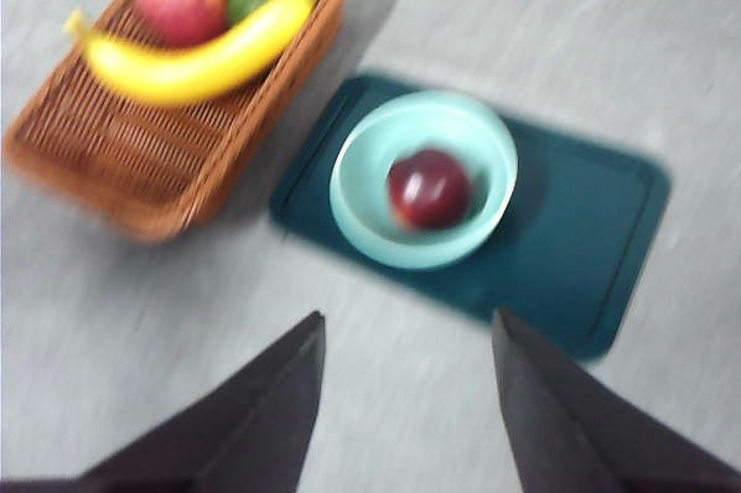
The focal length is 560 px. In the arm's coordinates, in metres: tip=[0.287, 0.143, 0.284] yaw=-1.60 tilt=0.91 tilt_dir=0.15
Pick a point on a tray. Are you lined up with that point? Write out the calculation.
Tray: pixel (583, 257)
Spot straight below the gripper: (499, 446)
Offset right in the picture ~ 0.066 m
Offset up in the picture ~ 0.116 m
Picture right, in the arm's axes = (cos(yaw), sin(yaw)) = (cos(-1.60), sin(-1.60)) = (-0.029, -1.000)
Picture up, in the arm's axes = (-sin(yaw), cos(yaw)) = (1.000, -0.029)
Move = offset right * picture right + offset up * picture up = 0.066 * (-0.029, -1.000) + 0.116 * (1.000, -0.029) = (0.114, -0.069) m
New position = tip + move = (0.287, 0.143) + (0.114, -0.069) = (0.401, 0.074) m
Distance to move = sqrt(0.114**2 + (-0.069)**2) = 0.133 m
Lined up (within 0.02 m)? 0.133 >= 0.02, so no
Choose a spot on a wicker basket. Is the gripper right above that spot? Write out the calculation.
Wicker basket: pixel (110, 152)
Spot straight below the gripper: (499, 446)
Offset right in the picture ~ -0.307 m
Offset up in the picture ~ 0.228 m
Picture right, in the arm's axes = (cos(yaw), sin(yaw)) = (cos(-1.60), sin(-1.60)) = (-0.029, -1.000)
Picture up, in the arm's axes = (-sin(yaw), cos(yaw)) = (1.000, -0.029)
Move = offset right * picture right + offset up * picture up = -0.307 * (-0.029, -1.000) + 0.228 * (1.000, -0.029) = (0.237, 0.300) m
New position = tip + move = (0.287, 0.143) + (0.237, 0.300) = (0.524, 0.443) m
Distance to move = sqrt(0.237**2 + 0.300**2) = 0.382 m
Lined up (within 0.02 m)? 0.382 >= 0.02, so no
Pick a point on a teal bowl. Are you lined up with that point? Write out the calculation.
Teal bowl: pixel (361, 186)
Spot straight below the gripper: (499, 446)
Offset right in the picture ~ -0.080 m
Offset up in the picture ~ 0.162 m
Picture right, in the arm's axes = (cos(yaw), sin(yaw)) = (cos(-1.60), sin(-1.60)) = (-0.029, -1.000)
Picture up, in the arm's axes = (-sin(yaw), cos(yaw)) = (1.000, -0.029)
Move = offset right * picture right + offset up * picture up = -0.080 * (-0.029, -1.000) + 0.162 * (1.000, -0.029) = (0.164, 0.075) m
New position = tip + move = (0.287, 0.143) + (0.164, 0.075) = (0.451, 0.218) m
Distance to move = sqrt(0.164**2 + 0.075**2) = 0.180 m
Lined up (within 0.02 m)? 0.180 >= 0.02, so no
